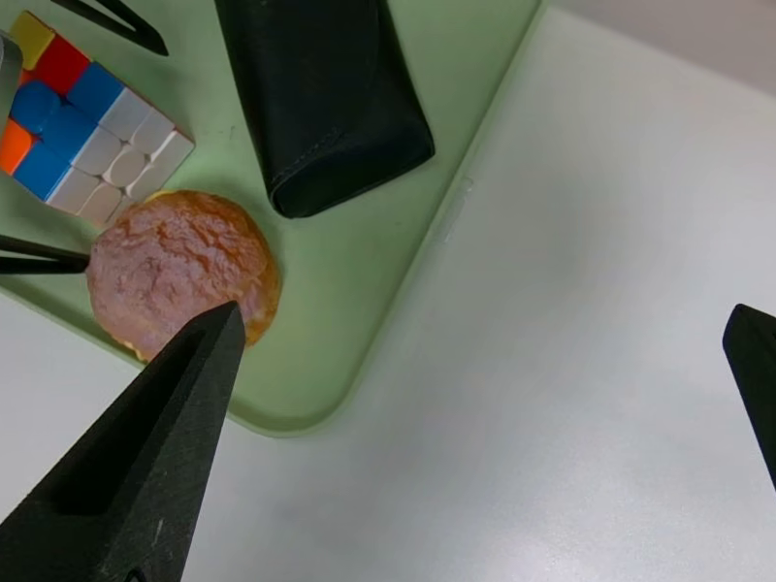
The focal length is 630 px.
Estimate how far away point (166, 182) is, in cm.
29.4
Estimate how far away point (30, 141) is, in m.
0.241
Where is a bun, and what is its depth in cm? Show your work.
Pixel: (183, 260)
Edges: (88, 287), (272, 259)
Apparent size = sqrt((272 - 88)^2 + (287 - 259)^2) = 186 px
Real size ≈ 7.0 cm
Distance = focal length * real size / apparent size = 630 * 7.0 / 186 = 23.7 cm
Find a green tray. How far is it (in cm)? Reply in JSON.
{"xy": [347, 248], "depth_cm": 28.2}
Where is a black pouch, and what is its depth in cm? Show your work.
Pixel: (326, 90)
Edges: (245, 113), (404, 65)
Apparent size = sqrt((404 - 245)^2 + (113 - 65)^2) = 166 px
Real size ≈ 6.8 cm
Distance = focal length * real size / apparent size = 630 * 6.8 / 166 = 25.8 cm
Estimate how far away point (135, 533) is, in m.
0.074
